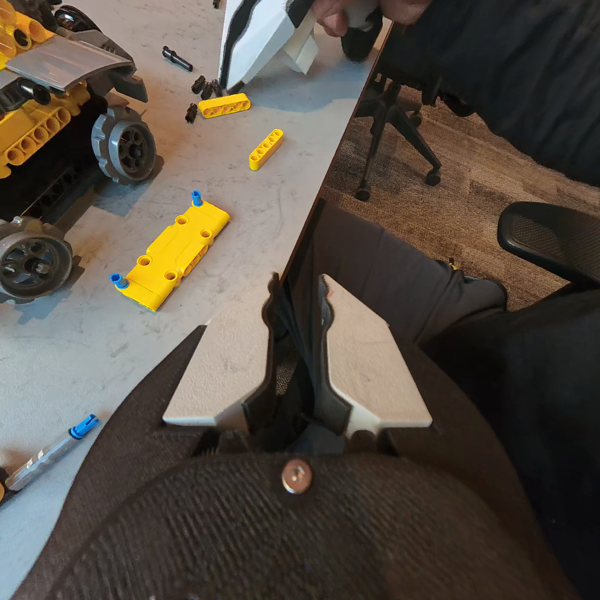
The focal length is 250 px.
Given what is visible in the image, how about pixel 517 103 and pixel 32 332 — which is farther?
pixel 517 103

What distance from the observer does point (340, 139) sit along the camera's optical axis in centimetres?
21.0

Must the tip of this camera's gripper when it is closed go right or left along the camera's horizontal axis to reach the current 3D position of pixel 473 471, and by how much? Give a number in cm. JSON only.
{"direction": "right", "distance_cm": 3.8}

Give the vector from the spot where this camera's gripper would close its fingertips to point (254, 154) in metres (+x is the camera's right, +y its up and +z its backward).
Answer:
(-0.032, 0.088, -0.026)

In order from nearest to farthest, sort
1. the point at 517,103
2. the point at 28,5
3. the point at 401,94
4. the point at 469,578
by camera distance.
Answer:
the point at 469,578 → the point at 28,5 → the point at 517,103 → the point at 401,94

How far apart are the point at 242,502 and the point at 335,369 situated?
1.61 inches

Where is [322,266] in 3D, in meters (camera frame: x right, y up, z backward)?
(0.025, 0.037, -0.280)

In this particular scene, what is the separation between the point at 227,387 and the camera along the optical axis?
2.82 inches

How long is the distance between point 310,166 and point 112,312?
165 mm

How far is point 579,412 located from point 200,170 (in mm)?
261

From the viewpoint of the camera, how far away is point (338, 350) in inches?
3.30

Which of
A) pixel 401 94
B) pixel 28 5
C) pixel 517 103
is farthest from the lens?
pixel 401 94

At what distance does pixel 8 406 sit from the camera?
11.1cm

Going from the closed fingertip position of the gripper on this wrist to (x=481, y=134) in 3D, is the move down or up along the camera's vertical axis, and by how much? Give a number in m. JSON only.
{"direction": "up", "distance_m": 0.915}

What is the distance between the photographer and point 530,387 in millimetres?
154

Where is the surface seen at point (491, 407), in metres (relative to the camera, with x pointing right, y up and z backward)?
(0.125, -0.070, -0.164)

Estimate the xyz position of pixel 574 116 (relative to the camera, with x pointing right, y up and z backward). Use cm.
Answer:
(22.5, 15.1, -20.6)

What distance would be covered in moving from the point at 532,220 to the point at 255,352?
0.344 metres

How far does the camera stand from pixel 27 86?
0.106 meters

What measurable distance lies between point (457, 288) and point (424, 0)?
0.250m

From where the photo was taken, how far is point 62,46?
0.360 feet

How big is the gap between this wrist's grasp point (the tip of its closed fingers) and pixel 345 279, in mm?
138

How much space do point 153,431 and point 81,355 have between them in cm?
9.4

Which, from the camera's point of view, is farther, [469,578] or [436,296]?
[436,296]

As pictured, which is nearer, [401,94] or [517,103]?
[517,103]

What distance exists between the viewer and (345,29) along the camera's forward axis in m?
0.214

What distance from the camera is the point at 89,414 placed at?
4.54 inches
